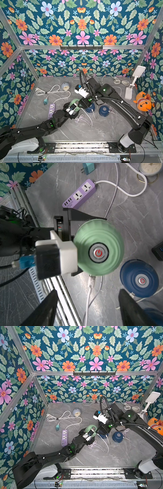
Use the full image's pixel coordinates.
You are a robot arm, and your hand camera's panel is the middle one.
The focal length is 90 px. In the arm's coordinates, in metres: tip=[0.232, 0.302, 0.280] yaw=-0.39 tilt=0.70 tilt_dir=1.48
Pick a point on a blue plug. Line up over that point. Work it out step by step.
Blue plug: at (26, 262)
Where the gripper would land: (102, 271)
Gap right in the picture: about -0.067 m
Gap up in the picture: about 0.030 m
Picture right, in the arm's axes = (cos(yaw), sin(yaw)) = (cos(-0.39), sin(-0.39)) = (0.925, -0.380)
Picture up, in the arm's axes = (-sin(yaw), cos(yaw)) = (0.380, 0.925)
Move = gap right * picture right + gap up * picture up = -0.067 * (0.925, -0.380) + 0.030 * (0.380, 0.925) = (-0.051, 0.053) m
Goal = tip + move = (0.232, 0.302) + (-0.051, 0.053) = (0.181, 0.355) m
Distance to move = sqrt((-0.051)^2 + 0.053^2) = 0.074 m
Lined up already (within 0.02 m)? 0.074 >= 0.02, so no
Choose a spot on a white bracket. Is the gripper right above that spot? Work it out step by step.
White bracket: at (68, 253)
Where the gripper would land: (102, 271)
Gap right in the picture: about -0.022 m
Gap up in the picture: about 0.040 m
Picture right, in the arm's axes = (cos(yaw), sin(yaw)) = (cos(-0.39), sin(-0.39)) = (0.925, -0.380)
Picture up, in the arm's axes = (-sin(yaw), cos(yaw)) = (0.380, 0.925)
Move = gap right * picture right + gap up * picture up = -0.022 * (0.925, -0.380) + 0.040 * (0.380, 0.925) = (-0.005, 0.045) m
Goal = tip + move = (0.232, 0.302) + (-0.005, 0.045) = (0.227, 0.347) m
Distance to move = sqrt((-0.005)^2 + 0.045^2) = 0.045 m
Lined up (within 0.02 m)? 0.045 >= 0.02, so no
